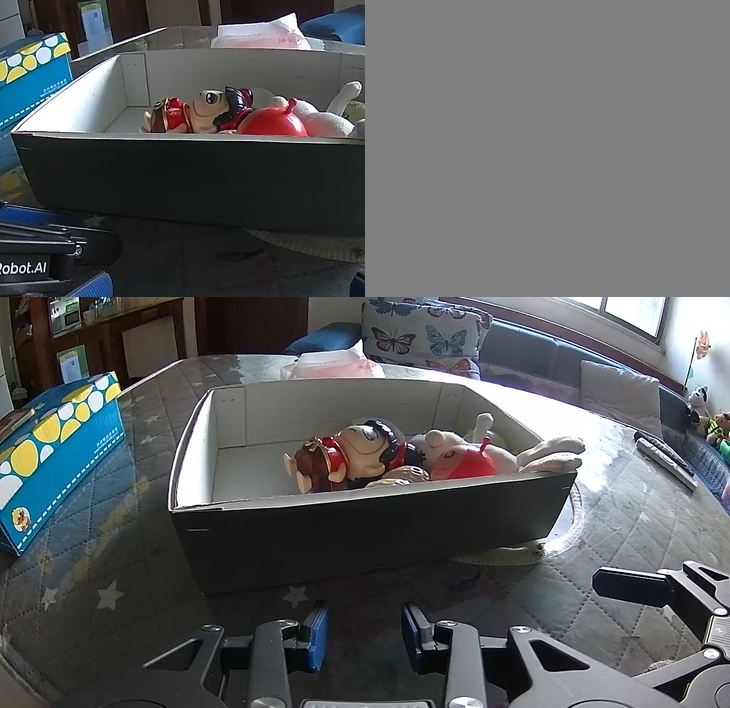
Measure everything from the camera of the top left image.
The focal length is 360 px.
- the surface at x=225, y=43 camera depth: 44.3 cm
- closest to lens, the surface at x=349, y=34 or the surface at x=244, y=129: the surface at x=244, y=129
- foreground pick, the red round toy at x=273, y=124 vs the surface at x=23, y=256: the surface at x=23, y=256
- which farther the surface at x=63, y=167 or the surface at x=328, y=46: the surface at x=328, y=46
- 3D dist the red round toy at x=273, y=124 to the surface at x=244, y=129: 1.8 cm
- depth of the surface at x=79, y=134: 24.2 cm
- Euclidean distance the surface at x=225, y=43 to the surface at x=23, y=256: 38.5 cm
